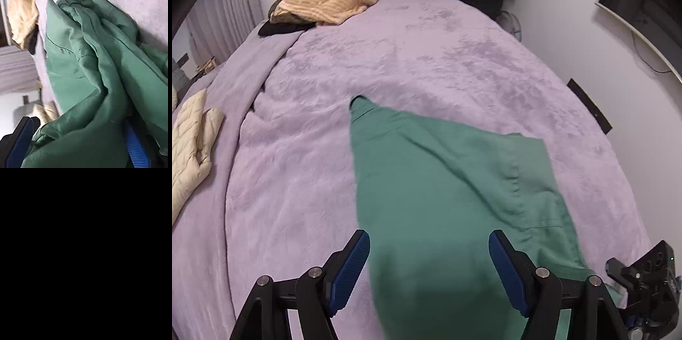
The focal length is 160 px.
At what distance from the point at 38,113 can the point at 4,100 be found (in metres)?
1.881

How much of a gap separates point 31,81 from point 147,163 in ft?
8.284

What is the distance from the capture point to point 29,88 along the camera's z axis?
100.00 inches

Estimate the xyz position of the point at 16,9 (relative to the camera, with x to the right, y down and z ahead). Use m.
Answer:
(-0.465, -0.512, 0.976)

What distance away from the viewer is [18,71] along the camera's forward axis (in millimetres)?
2210

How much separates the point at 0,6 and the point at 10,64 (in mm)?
793

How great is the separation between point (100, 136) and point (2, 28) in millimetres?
2301

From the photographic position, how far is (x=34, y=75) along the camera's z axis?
238.3 cm

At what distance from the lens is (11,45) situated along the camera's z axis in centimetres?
200.9

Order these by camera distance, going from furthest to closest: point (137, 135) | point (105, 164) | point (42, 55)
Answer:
point (42, 55)
point (105, 164)
point (137, 135)

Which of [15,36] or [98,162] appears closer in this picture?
[98,162]

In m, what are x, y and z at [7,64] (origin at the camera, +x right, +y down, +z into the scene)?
(-1.043, -0.260, 2.034)

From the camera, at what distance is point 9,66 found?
2.073 m

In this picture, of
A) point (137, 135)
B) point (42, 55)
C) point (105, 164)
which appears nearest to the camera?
point (137, 135)

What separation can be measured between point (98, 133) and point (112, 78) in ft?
0.123

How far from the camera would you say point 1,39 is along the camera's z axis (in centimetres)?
205.3

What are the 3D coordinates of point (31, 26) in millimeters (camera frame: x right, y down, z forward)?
(-344, -377, 982)

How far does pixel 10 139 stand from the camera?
8.4cm

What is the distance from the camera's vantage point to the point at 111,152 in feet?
0.363

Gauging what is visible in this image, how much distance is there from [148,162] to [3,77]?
2.422 m

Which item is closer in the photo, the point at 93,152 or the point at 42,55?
the point at 93,152

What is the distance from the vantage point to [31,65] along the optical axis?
221.9 centimetres

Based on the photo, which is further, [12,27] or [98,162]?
[12,27]
